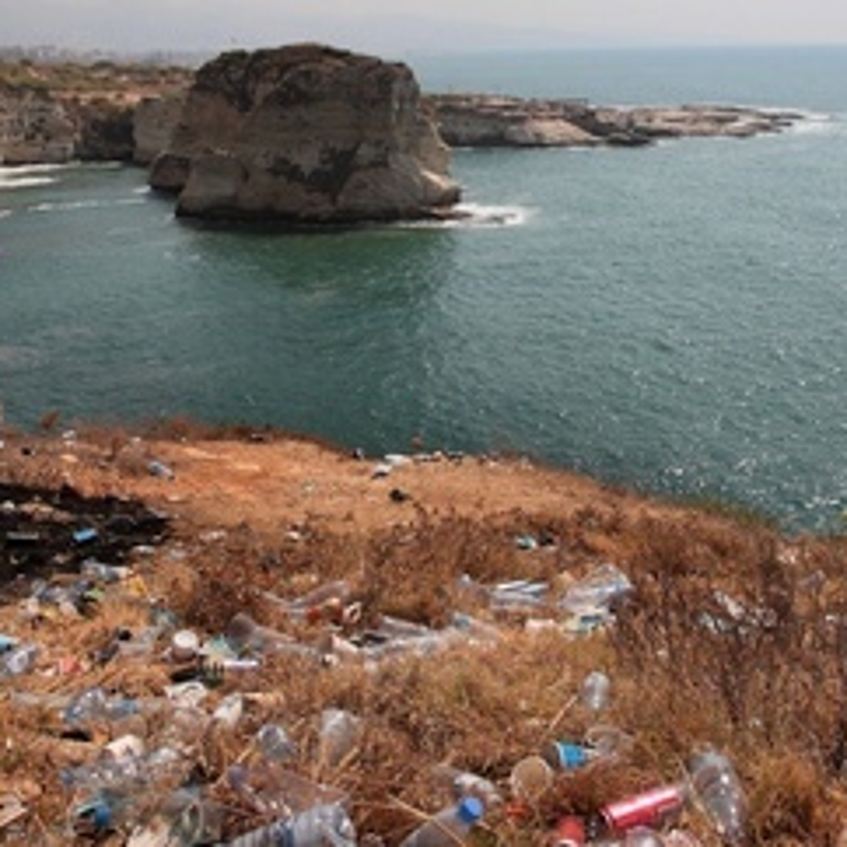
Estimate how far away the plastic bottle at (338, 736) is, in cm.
487.1
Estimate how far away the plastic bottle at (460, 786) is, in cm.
463.7
